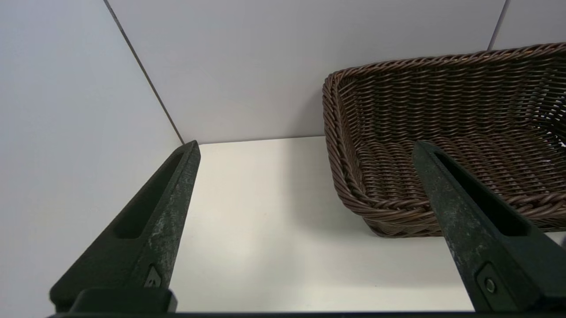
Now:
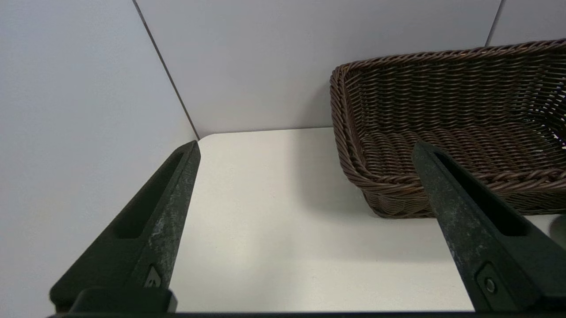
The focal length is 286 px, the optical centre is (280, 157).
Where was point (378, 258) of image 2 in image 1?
[378, 283]
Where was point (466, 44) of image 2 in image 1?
[468, 48]
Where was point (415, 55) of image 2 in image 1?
[414, 61]
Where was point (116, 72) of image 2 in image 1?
[88, 85]
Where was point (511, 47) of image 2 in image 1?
[515, 50]
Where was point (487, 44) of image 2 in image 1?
[490, 47]
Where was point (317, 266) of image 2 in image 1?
[312, 293]
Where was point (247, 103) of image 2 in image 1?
[236, 112]
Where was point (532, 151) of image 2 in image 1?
[539, 161]
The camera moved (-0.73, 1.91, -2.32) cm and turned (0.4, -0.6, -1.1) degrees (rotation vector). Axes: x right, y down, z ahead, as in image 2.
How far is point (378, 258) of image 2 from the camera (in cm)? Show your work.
Same point in image 1: (378, 283)
Lens distortion: small
With the camera's turn undone = (378, 283) rotated by (-0.4, 0.6, 1.1) degrees = (379, 288)
Parallax in y = 288 - 258 = 30 px
Pixels from centre = 288 - 157 = 131 px
Depth = (focal length · move down - pixels from centre · move ahead) / parallax = (286 · 1.91 - 131 · (-2.32)) / 30 = (546.26 - (-303.92)) / 30 = 850.18 / 30 = 28.3 cm
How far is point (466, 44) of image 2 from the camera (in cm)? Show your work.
Same point in image 1: (468, 48)
Lens distortion: small
With the camera's turn undone = (468, 48) rotated by (-0.4, 0.6, 1.1) degrees = (474, 53)
Parallax in y = 53 - 44 = 9 px, too small to triangulate
Depth by eye ≈ 32.8 cm
